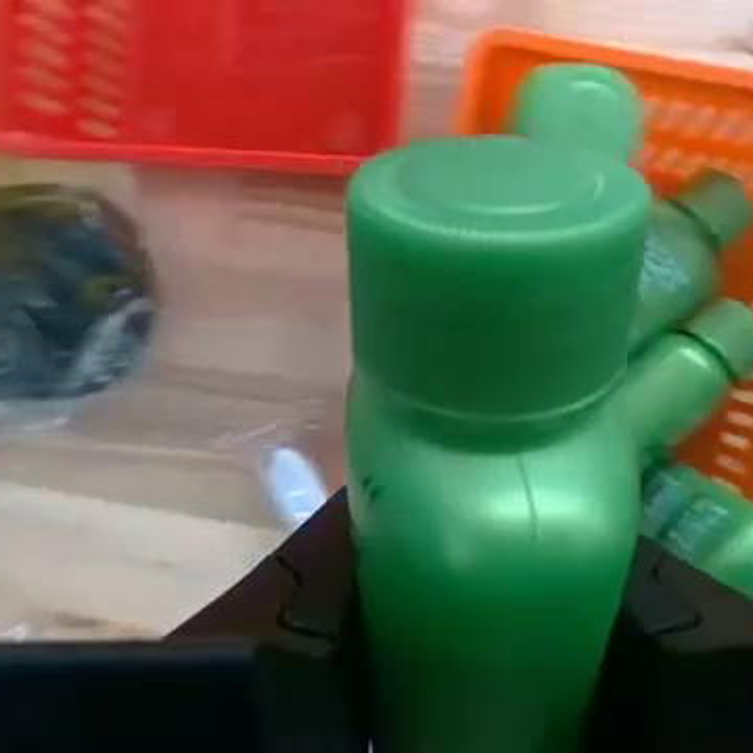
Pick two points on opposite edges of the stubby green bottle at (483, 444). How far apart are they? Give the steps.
Actual size: about 2.6 cm
Edge pixels: (348, 444), (632, 444)
Size in pixels = 632 - 348 = 284 px
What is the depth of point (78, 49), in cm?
20.6
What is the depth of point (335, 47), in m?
0.225
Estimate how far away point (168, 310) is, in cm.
23.7
